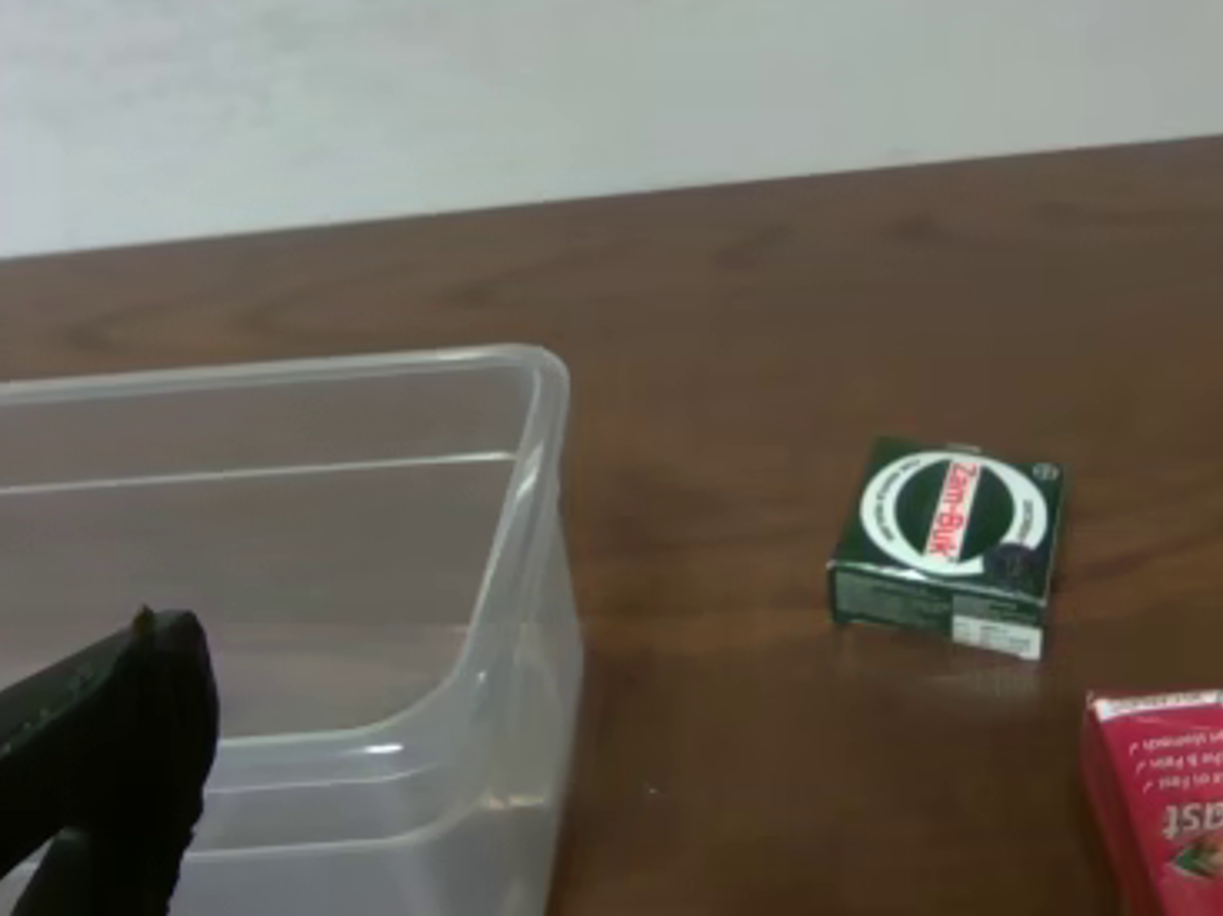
the small green box observed depth	12.6 inches.
the small green box aperture needed	2.3 inches.
